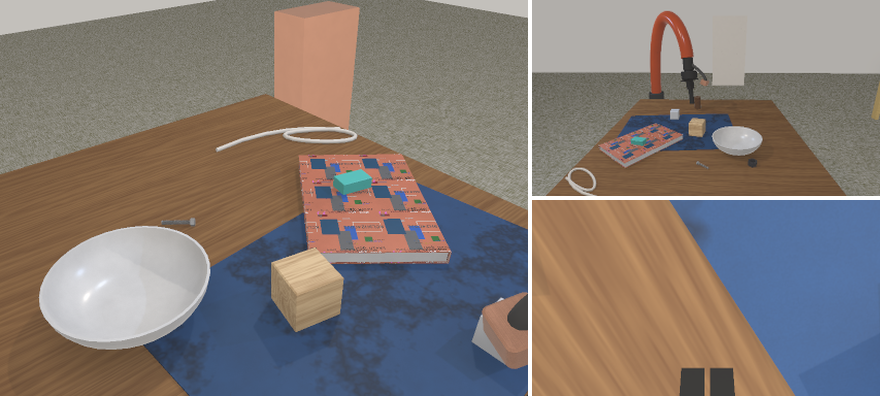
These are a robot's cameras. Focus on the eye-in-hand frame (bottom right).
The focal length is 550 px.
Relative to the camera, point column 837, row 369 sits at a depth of 16.4 cm.
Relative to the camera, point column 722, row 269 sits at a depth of 15.0 cm.
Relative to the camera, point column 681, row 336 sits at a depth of 15.7 cm.
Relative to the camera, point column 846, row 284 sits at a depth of 15.6 cm.
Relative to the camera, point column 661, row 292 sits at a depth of 15.2 cm.
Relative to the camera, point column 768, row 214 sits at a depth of 14.6 cm.
